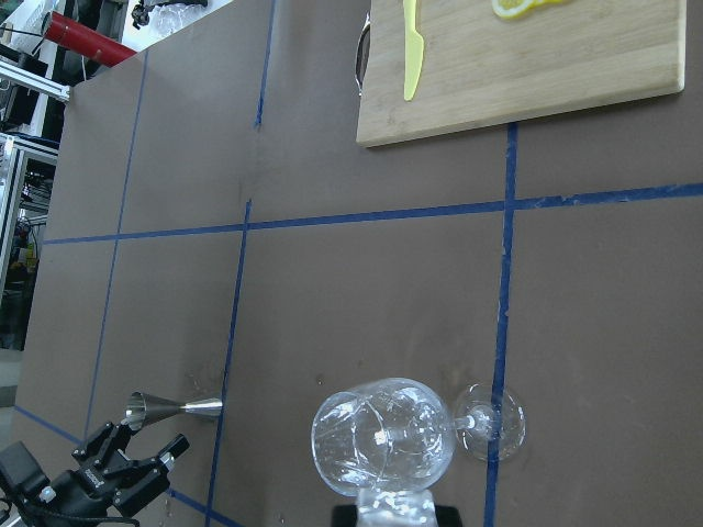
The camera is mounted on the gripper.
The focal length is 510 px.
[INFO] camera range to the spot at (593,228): 43.3 centimeters.
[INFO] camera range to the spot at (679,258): 38.9 centimeters.
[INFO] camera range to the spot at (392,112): 57.5 centimeters.
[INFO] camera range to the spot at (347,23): 67.3 centimeters.
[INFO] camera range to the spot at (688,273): 38.3 centimeters.
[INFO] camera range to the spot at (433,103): 54.1 centimeters.
